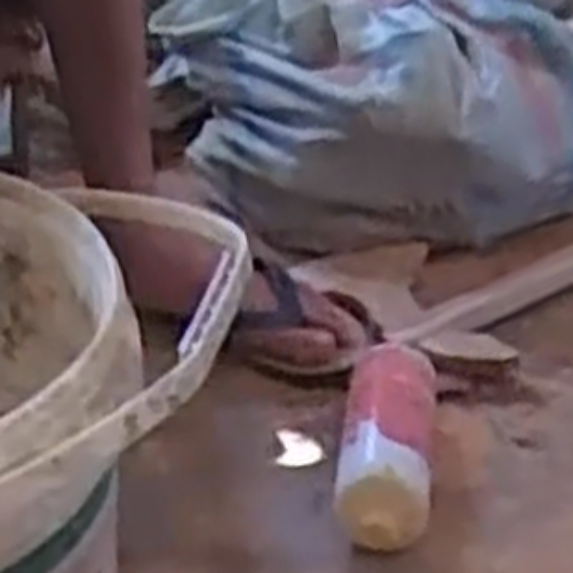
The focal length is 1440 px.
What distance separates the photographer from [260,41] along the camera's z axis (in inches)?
55.89

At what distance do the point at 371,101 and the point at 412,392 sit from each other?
35.6cm

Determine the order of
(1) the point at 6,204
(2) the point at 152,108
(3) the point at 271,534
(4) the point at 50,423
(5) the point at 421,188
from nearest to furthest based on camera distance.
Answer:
1. (4) the point at 50,423
2. (1) the point at 6,204
3. (3) the point at 271,534
4. (5) the point at 421,188
5. (2) the point at 152,108

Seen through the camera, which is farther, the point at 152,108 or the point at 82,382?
the point at 152,108

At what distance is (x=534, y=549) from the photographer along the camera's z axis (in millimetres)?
1062

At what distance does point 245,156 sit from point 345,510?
1.708 ft

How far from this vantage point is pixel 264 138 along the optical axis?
1404mm

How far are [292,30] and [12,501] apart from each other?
93.2 cm

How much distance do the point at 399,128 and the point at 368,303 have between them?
179 mm

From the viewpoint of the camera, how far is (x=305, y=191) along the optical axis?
53.08 inches

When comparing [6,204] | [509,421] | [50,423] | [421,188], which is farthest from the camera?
[421,188]

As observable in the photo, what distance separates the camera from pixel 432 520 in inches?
41.78

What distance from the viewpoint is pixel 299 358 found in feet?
3.966

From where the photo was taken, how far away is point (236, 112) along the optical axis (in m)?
1.427

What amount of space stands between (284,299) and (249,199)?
17.1 centimetres

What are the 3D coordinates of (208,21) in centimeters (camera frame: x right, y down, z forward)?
(-7.9, -27.1, 146.6)

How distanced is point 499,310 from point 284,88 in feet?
0.994

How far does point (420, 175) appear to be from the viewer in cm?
134.5

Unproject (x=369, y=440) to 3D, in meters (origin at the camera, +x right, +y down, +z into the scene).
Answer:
(0.059, 0.110, 1.040)

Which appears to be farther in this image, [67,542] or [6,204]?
[6,204]

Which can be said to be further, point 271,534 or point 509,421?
point 509,421

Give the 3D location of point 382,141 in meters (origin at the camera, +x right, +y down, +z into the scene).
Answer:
(0.089, -0.135, 1.354)

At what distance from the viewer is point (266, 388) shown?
1.166 m
